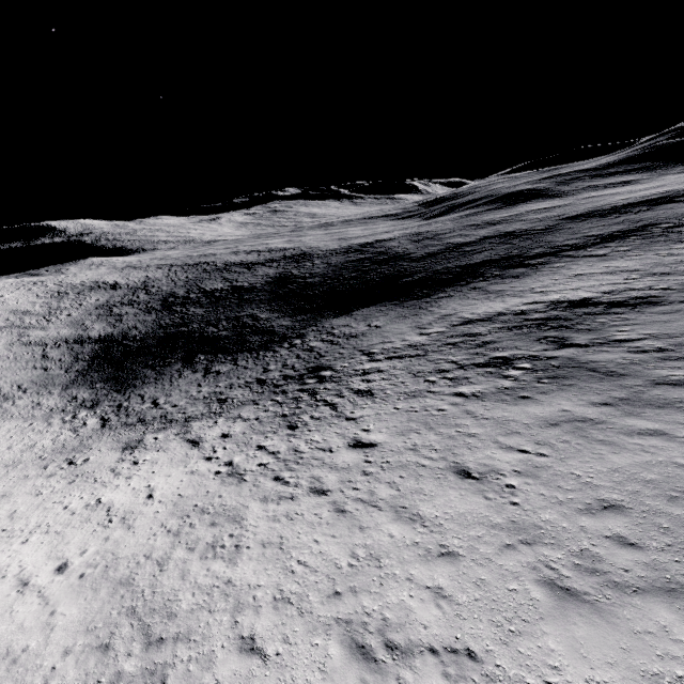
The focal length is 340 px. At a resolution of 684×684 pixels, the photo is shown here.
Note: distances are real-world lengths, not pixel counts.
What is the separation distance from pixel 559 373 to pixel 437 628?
1283 centimetres

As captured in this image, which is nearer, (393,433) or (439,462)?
(439,462)

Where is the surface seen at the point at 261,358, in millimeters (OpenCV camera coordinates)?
(-8663, 1779, 36719)

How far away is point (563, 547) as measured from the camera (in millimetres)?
7613

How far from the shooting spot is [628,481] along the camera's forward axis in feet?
29.2

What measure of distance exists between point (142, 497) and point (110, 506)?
141cm

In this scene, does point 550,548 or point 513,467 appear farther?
point 513,467

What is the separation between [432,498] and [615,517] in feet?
14.3

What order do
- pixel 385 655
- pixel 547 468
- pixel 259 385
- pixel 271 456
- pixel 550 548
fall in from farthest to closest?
pixel 259 385 → pixel 271 456 → pixel 547 468 → pixel 550 548 → pixel 385 655

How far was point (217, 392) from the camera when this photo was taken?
30.7 meters

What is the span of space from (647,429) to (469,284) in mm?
28154

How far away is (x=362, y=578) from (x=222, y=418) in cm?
1844

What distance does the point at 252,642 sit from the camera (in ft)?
23.6

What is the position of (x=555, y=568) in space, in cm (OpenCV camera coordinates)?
(449, 476, 720)

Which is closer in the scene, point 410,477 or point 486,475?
point 486,475

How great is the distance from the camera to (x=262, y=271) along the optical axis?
244 ft

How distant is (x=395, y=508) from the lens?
10.3m

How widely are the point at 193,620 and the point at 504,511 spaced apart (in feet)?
26.7

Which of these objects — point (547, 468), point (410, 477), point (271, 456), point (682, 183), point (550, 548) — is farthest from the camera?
point (682, 183)

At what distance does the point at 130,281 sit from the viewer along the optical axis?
79500mm

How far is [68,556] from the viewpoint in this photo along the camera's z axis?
39.5 feet

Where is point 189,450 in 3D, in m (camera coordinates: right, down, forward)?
(-8.94, 6.37, 20.08)

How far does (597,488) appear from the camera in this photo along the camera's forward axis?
8.94 m
